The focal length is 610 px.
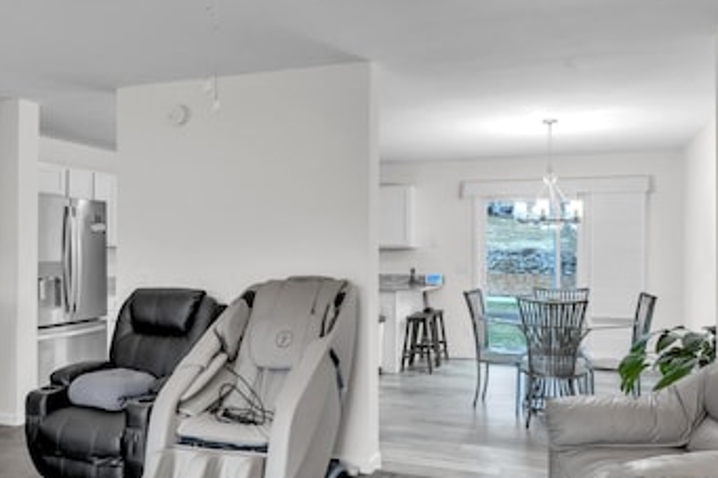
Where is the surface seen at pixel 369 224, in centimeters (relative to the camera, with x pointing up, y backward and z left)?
(8, -360, -6)

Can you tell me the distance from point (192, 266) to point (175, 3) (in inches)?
69.9

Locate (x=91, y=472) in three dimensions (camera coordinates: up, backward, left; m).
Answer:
(-1.19, -3.09, 1.36)

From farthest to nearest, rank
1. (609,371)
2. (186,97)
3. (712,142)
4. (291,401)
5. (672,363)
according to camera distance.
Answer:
(609,371) > (712,142) > (186,97) > (672,363) > (291,401)

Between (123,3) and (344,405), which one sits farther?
(344,405)

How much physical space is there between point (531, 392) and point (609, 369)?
253 cm

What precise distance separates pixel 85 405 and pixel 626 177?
5.80 meters

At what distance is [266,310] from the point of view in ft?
10.8

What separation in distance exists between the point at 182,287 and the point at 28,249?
1445 millimetres

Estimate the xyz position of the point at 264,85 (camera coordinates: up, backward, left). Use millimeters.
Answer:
(961, -3874, 596)

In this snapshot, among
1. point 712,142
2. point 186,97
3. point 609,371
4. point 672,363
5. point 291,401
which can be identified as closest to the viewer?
point 291,401

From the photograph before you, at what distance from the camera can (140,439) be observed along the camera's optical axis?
3.01 m

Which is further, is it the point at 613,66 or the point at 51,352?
the point at 51,352

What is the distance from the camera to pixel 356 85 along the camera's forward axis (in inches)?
144

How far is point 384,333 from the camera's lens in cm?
635

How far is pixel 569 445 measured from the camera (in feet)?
8.58

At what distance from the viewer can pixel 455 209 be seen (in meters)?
7.42

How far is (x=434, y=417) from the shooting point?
4734mm

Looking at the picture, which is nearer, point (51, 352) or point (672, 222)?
point (51, 352)

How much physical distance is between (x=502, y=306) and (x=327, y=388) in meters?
4.76

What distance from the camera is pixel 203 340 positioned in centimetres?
318

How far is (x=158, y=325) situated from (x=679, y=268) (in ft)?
17.9

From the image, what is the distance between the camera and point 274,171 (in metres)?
3.83
